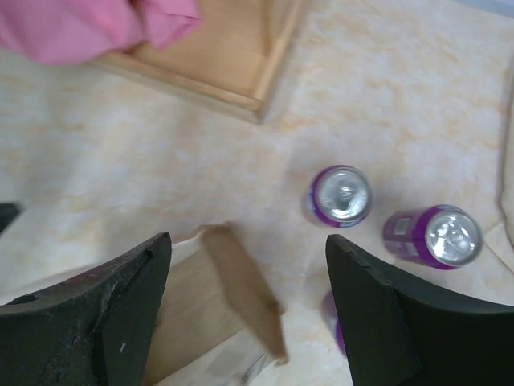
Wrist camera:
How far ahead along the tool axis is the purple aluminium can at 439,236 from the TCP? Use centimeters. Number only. 8.1
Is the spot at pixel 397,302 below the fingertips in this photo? yes
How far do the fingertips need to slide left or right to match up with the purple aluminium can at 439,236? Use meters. right 0.179
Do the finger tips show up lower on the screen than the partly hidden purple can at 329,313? no
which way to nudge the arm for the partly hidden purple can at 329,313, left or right right
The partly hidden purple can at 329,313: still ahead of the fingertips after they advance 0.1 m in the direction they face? no
